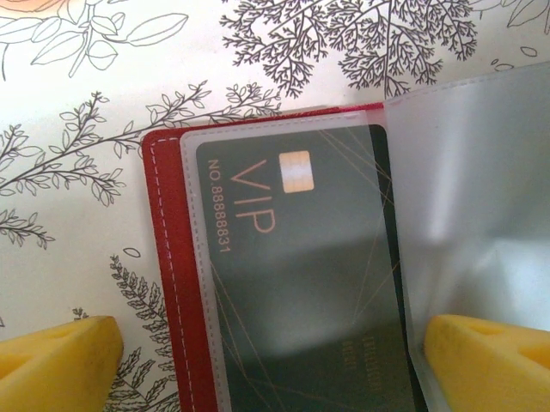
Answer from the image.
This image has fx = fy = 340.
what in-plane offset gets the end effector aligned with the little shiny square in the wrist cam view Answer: Right by 0.1 inches, then up by 1.6 inches.
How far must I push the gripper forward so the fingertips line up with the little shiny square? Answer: 0.7 inches.
